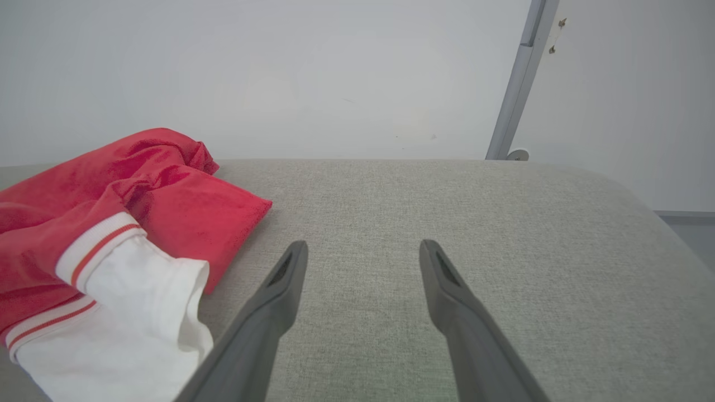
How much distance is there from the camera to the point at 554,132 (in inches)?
20.47

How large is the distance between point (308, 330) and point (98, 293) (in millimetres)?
128

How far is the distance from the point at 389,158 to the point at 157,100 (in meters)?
0.418

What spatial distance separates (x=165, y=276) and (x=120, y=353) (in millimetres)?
67

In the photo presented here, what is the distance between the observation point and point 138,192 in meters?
0.212

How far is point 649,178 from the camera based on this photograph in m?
0.579

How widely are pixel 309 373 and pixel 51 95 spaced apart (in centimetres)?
67.0

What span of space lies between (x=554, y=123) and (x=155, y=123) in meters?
0.741

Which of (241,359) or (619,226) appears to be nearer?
(241,359)

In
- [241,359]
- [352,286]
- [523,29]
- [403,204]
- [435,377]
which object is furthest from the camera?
[523,29]

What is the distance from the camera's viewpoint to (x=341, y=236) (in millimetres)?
239

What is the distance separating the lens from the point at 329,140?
498mm

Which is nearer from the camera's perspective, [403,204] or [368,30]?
[403,204]

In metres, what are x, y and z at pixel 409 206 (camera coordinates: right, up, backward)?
(0.051, -0.006, -0.265)

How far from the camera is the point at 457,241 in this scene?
9.13 inches

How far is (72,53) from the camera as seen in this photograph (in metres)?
0.418

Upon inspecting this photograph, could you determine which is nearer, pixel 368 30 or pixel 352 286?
pixel 352 286

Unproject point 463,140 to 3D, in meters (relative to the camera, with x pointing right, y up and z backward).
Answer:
(0.190, 0.105, -0.482)

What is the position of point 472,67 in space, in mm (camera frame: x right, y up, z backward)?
(176, 201, -411)

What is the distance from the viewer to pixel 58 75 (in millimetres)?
442

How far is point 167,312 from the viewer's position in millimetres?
157

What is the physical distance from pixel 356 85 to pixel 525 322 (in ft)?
1.263

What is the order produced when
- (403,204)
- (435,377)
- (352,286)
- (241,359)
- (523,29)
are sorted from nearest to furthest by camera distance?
1. (241,359)
2. (435,377)
3. (352,286)
4. (403,204)
5. (523,29)
